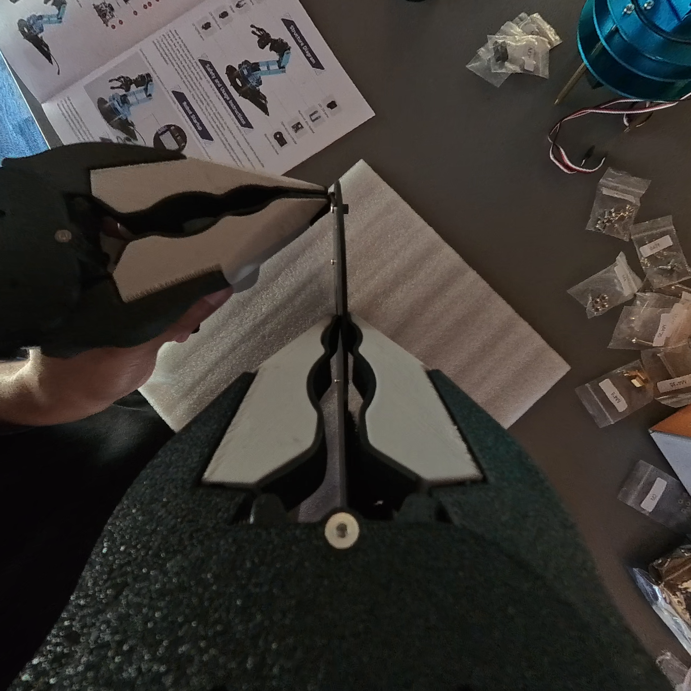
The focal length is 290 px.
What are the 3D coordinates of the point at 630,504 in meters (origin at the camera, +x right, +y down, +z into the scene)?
(0.252, 0.141, 0.256)

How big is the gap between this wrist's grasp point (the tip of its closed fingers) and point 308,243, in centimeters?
16.0

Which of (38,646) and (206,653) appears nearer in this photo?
(206,653)

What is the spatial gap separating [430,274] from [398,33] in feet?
0.839

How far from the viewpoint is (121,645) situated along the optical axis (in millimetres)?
40

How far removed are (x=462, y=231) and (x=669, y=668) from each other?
418mm

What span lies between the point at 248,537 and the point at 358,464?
182 millimetres

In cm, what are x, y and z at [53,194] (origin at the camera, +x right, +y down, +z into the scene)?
(-12.0, -6.2, 11.9)

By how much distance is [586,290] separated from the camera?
272 mm

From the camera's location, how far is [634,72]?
227 millimetres

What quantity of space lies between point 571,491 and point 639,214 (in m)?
0.268

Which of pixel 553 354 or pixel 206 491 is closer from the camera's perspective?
pixel 206 491

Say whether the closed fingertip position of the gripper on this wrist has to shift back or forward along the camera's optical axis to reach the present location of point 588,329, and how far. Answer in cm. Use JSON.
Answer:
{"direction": "forward", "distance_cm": 11.8}

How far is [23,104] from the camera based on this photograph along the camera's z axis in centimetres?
150.5

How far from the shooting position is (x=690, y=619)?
234 mm

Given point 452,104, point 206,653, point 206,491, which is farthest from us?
point 452,104

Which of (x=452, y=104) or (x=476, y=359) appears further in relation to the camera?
(x=452, y=104)

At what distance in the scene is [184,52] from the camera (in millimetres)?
303

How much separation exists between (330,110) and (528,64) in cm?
19.7

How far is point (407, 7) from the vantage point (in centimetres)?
30.0

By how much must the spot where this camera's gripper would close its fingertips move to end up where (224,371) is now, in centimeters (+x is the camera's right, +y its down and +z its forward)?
(-11.5, 4.0, 12.6)

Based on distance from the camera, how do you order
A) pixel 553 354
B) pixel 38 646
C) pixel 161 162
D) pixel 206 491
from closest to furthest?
pixel 206 491 → pixel 161 162 → pixel 38 646 → pixel 553 354

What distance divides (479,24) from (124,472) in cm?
54.0

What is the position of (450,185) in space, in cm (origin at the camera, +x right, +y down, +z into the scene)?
(10.3, -15.7, 28.6)

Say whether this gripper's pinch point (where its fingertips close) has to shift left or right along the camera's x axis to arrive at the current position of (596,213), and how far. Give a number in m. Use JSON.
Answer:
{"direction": "right", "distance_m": 0.241}

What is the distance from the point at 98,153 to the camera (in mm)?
126

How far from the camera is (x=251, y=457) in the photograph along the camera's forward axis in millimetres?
68
